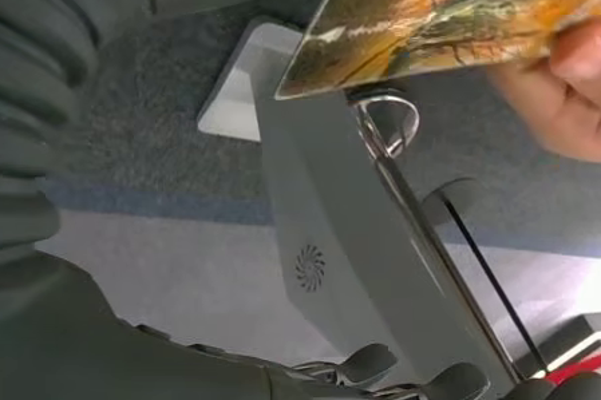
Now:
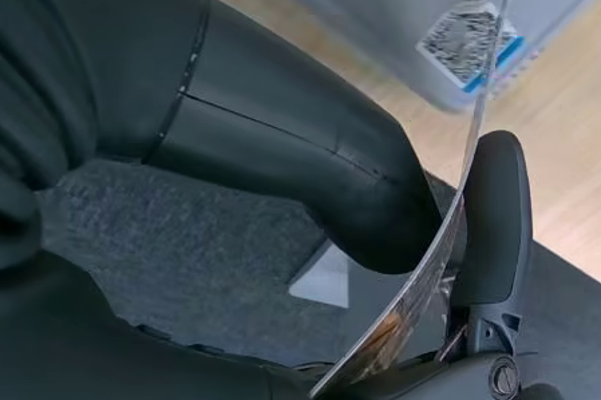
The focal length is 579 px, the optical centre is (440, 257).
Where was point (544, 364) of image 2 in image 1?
[480, 190]
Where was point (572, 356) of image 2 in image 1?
[504, 180]
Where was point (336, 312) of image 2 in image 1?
[254, 148]
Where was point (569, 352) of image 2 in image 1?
[501, 176]
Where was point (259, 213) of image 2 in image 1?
[143, 39]
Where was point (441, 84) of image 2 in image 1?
out of view
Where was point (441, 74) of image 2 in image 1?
out of view
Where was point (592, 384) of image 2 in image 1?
[528, 209]
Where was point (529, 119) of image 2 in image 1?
out of view
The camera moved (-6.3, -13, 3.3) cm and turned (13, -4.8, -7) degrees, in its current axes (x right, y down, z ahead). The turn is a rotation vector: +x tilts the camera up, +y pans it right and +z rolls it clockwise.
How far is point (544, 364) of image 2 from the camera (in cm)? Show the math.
In image 1: (480, 190)
Lens distortion: small
With the camera's turn undone = (480, 190) rotated by (-13, 4.8, 7) degrees = (529, 330)
Disparity in y = 330 − 364 = -34 px
Pixels from centre = 330 − 257 = 73 px
Depth = (focal length × move down − pixels from centre × move ahead) / disparity = (579 × (-13) − 73 × 3.3) / (-34) = (-7527 − 240.9) / (-34) = -7767.9 / (-34) = 228.5 cm
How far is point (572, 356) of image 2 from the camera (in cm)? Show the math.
In image 1: (504, 180)
Lens distortion: small
With the camera's turn undone = (504, 180) rotated by (-13, 4.8, 7) degrees = (554, 323)
Disparity in y = 323 − 356 = -33 px
Pixels from centre = 323 − 257 = 66 px
Depth = (focal length × move down − pixels from centre × move ahead) / disparity = (579 × (-13) − 66 × 3.3) / (-33) = (-7527 − 217.8) / (-33) = -7744.8 / (-33) = 234.7 cm
